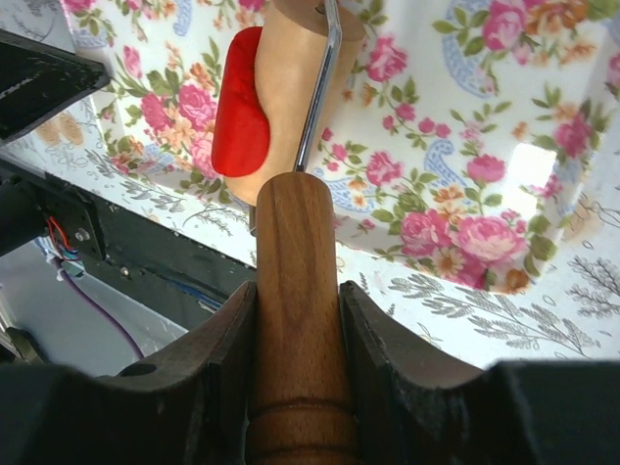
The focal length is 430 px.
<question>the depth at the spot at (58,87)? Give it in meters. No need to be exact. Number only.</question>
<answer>0.26</answer>
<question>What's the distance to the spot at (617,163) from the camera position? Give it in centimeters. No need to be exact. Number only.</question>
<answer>17</answer>
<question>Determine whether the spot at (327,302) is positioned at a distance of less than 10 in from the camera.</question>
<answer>yes</answer>
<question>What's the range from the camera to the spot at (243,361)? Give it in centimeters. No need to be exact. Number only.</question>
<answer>11</answer>
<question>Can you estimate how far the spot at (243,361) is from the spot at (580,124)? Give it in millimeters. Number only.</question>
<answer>155</answer>
